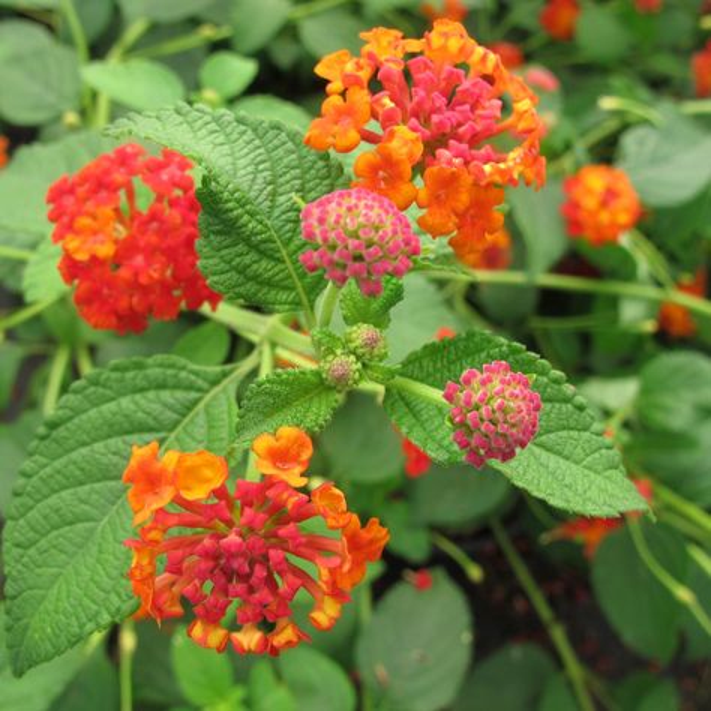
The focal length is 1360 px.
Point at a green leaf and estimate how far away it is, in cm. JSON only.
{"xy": [555, 443], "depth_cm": 19.5}
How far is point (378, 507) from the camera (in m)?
0.312
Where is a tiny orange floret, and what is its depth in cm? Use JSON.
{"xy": [149, 480], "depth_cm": 18.4}
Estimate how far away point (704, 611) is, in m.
0.327
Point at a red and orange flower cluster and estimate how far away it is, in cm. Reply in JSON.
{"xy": [243, 545], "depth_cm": 18.3}
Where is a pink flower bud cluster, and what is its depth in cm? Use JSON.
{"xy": [357, 239], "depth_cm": 17.6}
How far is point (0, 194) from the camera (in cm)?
25.2
